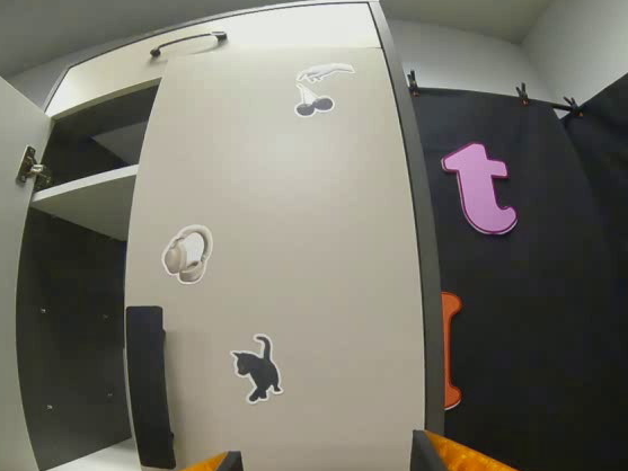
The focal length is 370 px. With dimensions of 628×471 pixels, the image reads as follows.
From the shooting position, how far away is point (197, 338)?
0.259 metres

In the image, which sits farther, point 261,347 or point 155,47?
point 155,47

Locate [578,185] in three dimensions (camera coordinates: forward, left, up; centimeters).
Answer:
(76.8, -70.0, 19.0)

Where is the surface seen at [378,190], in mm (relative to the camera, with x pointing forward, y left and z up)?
(291, -52, 43)

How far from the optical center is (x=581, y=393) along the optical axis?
0.597 metres

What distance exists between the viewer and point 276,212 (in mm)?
290

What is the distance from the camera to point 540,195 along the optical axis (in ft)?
2.569

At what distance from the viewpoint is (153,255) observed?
287 millimetres

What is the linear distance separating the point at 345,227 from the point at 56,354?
1.440 ft

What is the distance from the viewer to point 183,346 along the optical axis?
10.13 inches

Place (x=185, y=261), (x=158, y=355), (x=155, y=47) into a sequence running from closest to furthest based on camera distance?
(x=158, y=355) → (x=185, y=261) → (x=155, y=47)

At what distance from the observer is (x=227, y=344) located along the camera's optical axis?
25.6cm

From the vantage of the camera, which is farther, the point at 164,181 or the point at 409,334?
the point at 164,181

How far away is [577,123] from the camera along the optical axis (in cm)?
81.8

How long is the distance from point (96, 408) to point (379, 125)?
0.596m

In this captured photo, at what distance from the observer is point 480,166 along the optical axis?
2.740 feet

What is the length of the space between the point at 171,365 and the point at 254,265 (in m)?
0.113

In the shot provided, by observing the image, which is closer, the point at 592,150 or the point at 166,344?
the point at 166,344

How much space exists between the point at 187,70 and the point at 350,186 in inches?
10.61

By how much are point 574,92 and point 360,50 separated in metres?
1.238

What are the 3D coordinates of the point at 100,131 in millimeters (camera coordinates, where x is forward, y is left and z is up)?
(470, 325, 200)

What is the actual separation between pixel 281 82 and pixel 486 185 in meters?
0.656

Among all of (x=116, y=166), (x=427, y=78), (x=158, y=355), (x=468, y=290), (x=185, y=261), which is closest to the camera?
(x=158, y=355)
